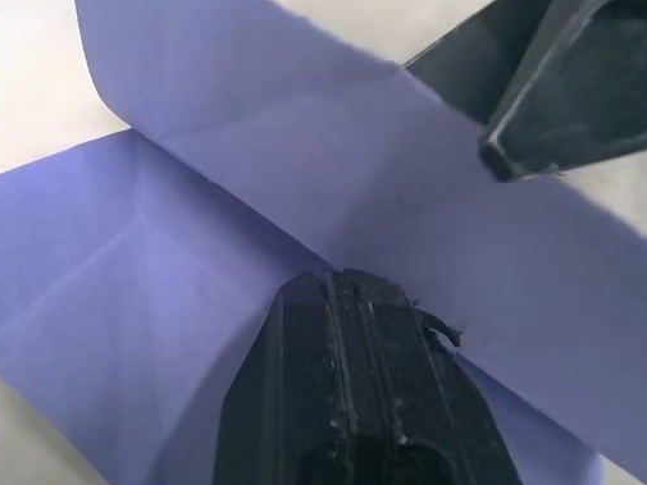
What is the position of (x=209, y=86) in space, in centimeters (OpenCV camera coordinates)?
(-1.7, -2.4, 7.6)

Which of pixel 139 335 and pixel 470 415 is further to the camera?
pixel 139 335

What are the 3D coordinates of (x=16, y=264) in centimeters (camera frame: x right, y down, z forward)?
(-5.2, 0.4, 8.1)

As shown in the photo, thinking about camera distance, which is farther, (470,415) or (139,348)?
(139,348)

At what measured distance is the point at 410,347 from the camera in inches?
2.59

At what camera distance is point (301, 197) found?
87 millimetres

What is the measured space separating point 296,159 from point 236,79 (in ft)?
0.051

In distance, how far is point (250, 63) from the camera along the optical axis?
2.70 inches

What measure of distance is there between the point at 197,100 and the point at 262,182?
0.018 m

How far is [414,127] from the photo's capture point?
0.064 metres

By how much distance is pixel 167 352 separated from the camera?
0.088 metres

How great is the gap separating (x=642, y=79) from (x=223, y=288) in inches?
2.87

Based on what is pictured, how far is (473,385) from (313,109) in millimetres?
43

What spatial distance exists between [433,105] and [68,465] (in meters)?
0.075

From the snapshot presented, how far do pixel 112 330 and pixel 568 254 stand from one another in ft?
0.239

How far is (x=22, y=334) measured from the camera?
78 millimetres

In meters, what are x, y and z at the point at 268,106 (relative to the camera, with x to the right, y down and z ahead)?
(-0.008, -0.020, 0.073)

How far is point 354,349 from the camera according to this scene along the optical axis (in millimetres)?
64

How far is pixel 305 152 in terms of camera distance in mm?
78

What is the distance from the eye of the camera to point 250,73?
0.229 ft
